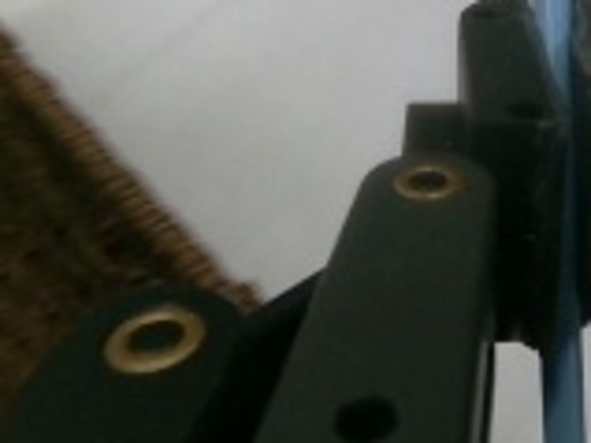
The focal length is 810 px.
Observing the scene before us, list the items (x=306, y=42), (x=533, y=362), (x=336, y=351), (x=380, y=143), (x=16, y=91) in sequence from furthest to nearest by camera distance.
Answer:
(x=306, y=42) → (x=380, y=143) → (x=533, y=362) → (x=16, y=91) → (x=336, y=351)

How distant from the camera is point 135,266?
0.816 feet

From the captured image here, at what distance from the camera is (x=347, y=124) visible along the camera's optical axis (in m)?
0.323

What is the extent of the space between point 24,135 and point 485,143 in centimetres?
20.0

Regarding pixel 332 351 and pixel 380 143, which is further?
pixel 380 143

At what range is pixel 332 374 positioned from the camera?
2.34 inches

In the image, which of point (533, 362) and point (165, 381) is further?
point (533, 362)

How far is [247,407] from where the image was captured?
0.069 meters

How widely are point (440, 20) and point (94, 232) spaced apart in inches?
6.68

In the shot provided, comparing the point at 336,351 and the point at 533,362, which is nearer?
the point at 336,351

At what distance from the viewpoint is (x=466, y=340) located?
0.198 feet

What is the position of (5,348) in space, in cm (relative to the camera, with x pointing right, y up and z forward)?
(-9.1, -4.0, 29.7)

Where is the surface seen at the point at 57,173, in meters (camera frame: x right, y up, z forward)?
(-0.066, 0.015, 0.255)

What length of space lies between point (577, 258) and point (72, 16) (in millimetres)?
321

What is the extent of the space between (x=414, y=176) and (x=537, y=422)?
0.201m

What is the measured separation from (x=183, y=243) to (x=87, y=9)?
22.2cm

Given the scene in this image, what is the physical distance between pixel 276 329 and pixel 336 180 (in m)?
0.239

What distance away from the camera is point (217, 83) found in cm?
34.2

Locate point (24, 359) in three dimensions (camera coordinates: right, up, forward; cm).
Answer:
(-8.5, -4.3, 29.5)

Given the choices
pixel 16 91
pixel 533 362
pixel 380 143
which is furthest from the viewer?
pixel 380 143

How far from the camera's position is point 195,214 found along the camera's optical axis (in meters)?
0.315

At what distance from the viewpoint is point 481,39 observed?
0.325 ft

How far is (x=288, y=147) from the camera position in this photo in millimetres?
323
